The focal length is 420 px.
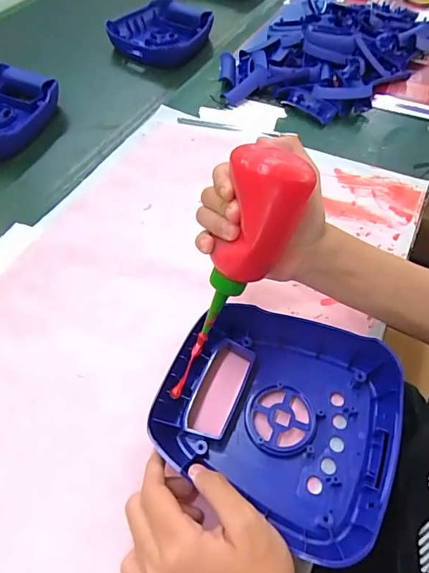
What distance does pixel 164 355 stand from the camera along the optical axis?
1.294 feet

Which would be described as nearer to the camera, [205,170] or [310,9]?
[205,170]

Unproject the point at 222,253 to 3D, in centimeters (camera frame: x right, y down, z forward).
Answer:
(0.6, -2.5, 31.5)

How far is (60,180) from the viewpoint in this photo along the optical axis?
0.56 m

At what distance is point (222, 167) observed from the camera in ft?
1.03

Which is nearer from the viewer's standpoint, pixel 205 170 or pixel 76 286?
pixel 76 286

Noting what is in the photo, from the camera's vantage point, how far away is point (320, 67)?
630mm

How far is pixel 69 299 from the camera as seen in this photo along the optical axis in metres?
0.44

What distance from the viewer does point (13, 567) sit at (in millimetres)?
310

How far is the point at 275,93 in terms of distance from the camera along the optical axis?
619 mm

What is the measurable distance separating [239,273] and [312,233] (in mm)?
65

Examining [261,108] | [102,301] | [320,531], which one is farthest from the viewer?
[261,108]

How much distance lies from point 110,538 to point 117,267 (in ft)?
0.81

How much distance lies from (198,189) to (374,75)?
0.35 meters

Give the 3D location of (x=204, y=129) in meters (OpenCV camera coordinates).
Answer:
(-0.014, -0.222, 0.581)

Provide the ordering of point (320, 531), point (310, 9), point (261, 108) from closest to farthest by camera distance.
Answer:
point (320, 531), point (261, 108), point (310, 9)

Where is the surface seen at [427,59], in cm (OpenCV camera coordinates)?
(35.9, -38.3, 67.9)

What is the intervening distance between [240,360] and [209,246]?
12.4 centimetres

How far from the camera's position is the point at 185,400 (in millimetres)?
353

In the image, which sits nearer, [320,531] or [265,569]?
[265,569]

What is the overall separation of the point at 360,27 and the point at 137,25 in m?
0.40

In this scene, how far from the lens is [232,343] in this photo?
381 mm

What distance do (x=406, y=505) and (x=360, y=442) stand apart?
15.2 centimetres
